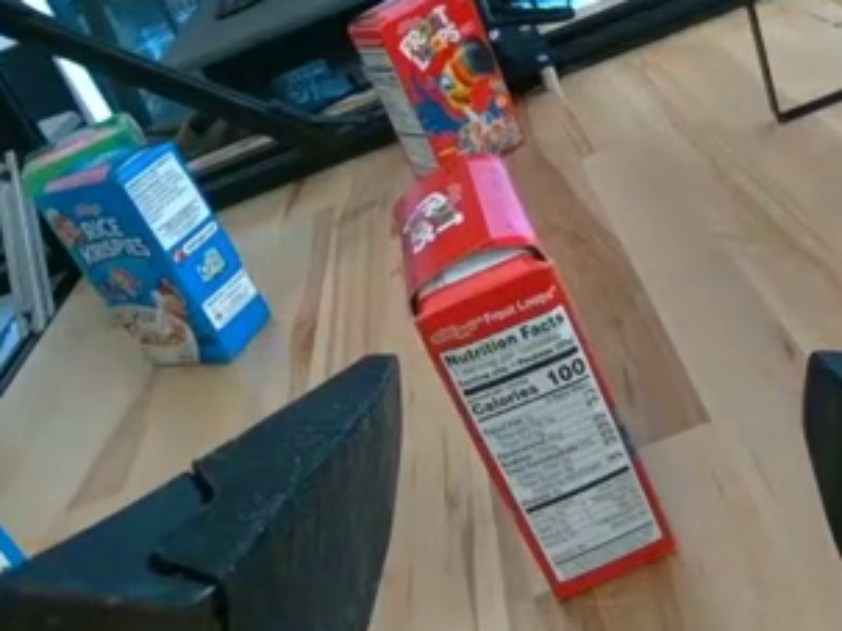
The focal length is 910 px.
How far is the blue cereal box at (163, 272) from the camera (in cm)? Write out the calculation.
True size ≈ 12.9 cm
Edges: (94, 160), (218, 360)
Size in pixels = √((218 - 94)² + (360 - 160)²) = 235 px
Distance from the camera = focal length × true size / size in pixels = 910 × 12.9 / 235 = 50.0 cm
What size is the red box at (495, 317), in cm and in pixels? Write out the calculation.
True size ≈ 13.9 cm
Edges: (426, 179), (623, 572)
Size in pixels = √((623 - 426)² + (572 - 179)²) = 440 px
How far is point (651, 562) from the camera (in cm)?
29.1
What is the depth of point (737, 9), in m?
0.739
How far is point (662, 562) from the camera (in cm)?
29.0
